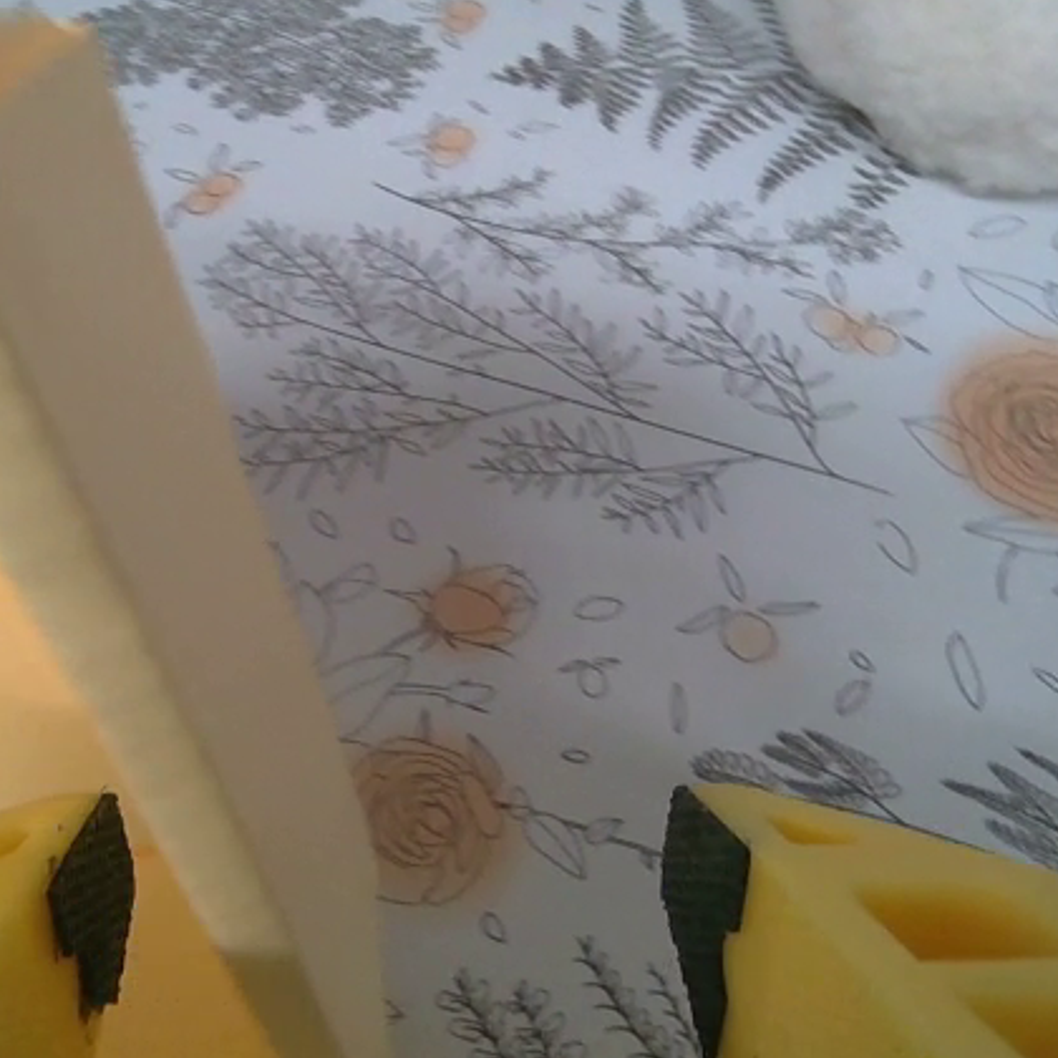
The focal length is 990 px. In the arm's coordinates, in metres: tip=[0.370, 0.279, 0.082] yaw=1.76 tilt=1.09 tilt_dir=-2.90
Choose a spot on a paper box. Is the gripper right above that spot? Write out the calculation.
Paper box: pixel (3, 361)
Where the gripper would land: (446, 965)
Gap right in the image ≈ -0.014 m
Gap up in the image ≈ 0.007 m
Image right, in the arm's axes = (cos(yaw), sin(yaw)) = (cos(1.76), sin(1.76)) = (-0.188, 0.982)
Image up, in the arm's axes = (-sin(yaw), cos(yaw)) = (-0.982, -0.188)
Move = gap right × image right + gap up × image up = -0.014 × (-0.188, 0.982) + 0.007 × (-0.982, -0.188) = (-0.004, -0.015) m
New position = tip + move = (0.370, 0.279) + (-0.004, -0.015) = (0.366, 0.264) m
Length of the move = √((-0.004)² + (-0.015)²) = 0.016 m
Lined up (within 0.02 m)? 0.016 < 0.02, so yes
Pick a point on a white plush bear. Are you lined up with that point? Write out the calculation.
White plush bear: pixel (988, 1)
Where the gripper would land: (446, 965)
Gap right in the image ≈ 0.110 m
Gap up in the image ≈ 0.145 m
Image right, in the arm's axes = (cos(yaw), sin(yaw)) = (cos(1.76), sin(1.76)) = (-0.188, 0.982)
Image up, in the arm's axes = (-sin(yaw), cos(yaw)) = (-0.982, -0.188)
Move = gap right × image right + gap up × image up = 0.110 × (-0.188, 0.982) + 0.145 × (-0.982, -0.188) = (-0.163, 0.081) m
New position = tip + move = (0.370, 0.279) + (-0.163, 0.081) = (0.207, 0.360) m
Length of the move = √((-0.163)² + 0.081²) = 0.182 m
Lined up (within 0.02 m)? 0.182 ≥ 0.02, so no
